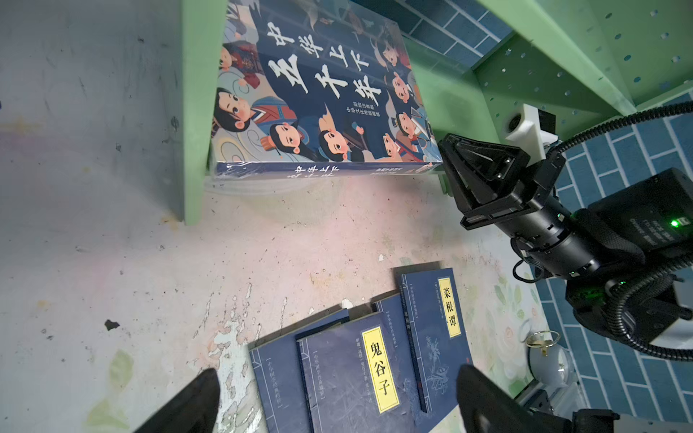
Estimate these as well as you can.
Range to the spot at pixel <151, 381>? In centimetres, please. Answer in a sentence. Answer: The camera is 21.9 cm from the spot at pixel <151, 381>.
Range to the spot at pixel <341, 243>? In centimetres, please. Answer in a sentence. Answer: The camera is 36.2 cm from the spot at pixel <341, 243>.
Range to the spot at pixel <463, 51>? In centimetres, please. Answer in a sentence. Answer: The camera is 59.1 cm from the spot at pixel <463, 51>.
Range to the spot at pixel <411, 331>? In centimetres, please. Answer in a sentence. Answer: The camera is 36.8 cm from the spot at pixel <411, 331>.
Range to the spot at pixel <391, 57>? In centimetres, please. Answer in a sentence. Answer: The camera is 26.6 cm from the spot at pixel <391, 57>.
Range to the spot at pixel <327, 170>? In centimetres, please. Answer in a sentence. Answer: The camera is 19.5 cm from the spot at pixel <327, 170>.
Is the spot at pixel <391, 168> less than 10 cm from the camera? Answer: no
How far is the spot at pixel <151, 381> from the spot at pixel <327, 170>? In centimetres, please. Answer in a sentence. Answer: That's roughly 23.5 cm.
